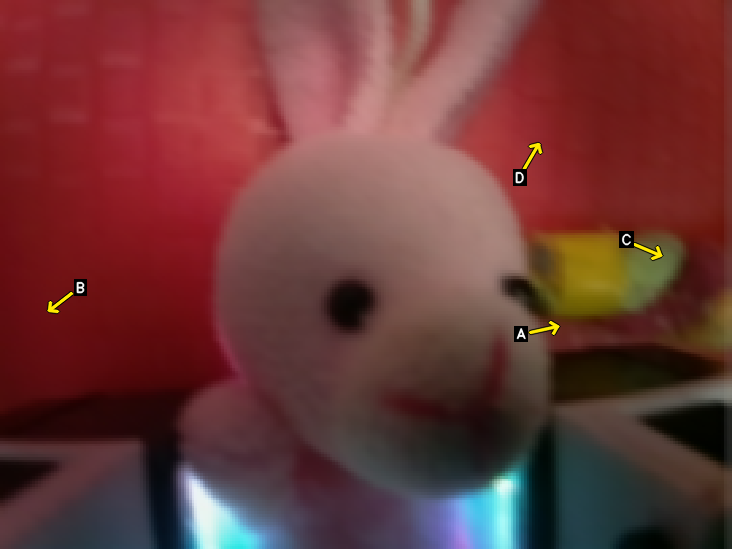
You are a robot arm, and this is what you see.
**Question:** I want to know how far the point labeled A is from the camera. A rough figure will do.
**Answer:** about 6 centimeters

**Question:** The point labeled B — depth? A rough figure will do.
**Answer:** about 6 centimeters

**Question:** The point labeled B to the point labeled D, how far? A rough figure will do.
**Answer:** about 9 centimeters

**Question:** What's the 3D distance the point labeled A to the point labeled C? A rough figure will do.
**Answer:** about 2 centimeters

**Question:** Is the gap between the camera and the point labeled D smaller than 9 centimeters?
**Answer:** yes

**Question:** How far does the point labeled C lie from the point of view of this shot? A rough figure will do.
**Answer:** about 5 centimeters

